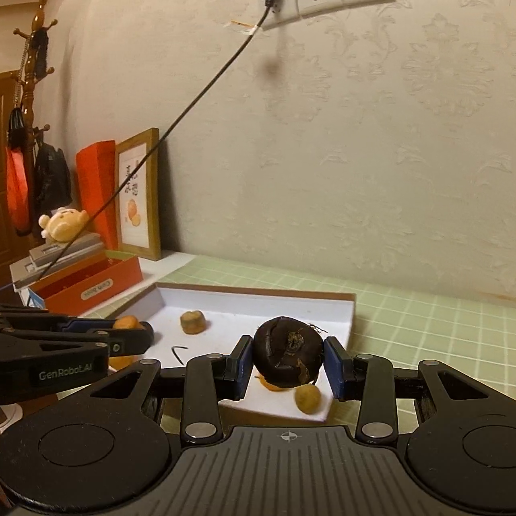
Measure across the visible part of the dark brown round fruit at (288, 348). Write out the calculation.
Real size ≈ 3.2 cm
Endpoints: (276, 385), (298, 320)
Size in the image = √((298 - 276)² + (385 - 320)²) = 69 px
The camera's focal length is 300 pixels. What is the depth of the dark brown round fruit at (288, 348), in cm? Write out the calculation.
Depth = focal length · real size / size in the image = 300 · 3.2 / 69 = 13.9 cm
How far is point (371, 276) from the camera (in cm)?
52.3
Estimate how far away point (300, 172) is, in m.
0.528
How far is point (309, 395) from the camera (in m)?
0.255
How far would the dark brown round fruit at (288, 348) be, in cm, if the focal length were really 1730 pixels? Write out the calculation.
Depth = focal length · real size / size in the image = 1730 · 3.2 / 69 = 80.2 cm
